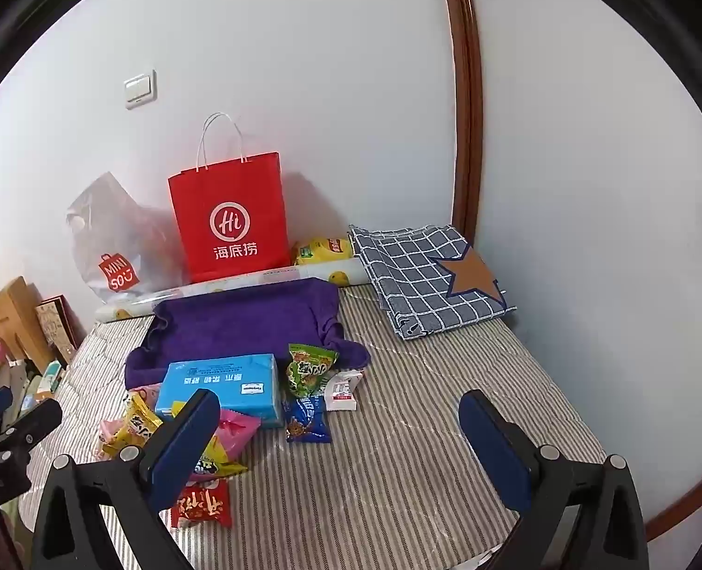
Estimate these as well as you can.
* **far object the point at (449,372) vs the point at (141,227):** point at (141,227)
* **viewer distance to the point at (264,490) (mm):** 238
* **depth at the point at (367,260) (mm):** 542
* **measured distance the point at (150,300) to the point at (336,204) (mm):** 487
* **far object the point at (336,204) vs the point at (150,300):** point at (336,204)
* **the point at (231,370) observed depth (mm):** 318
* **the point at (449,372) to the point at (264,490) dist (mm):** 297
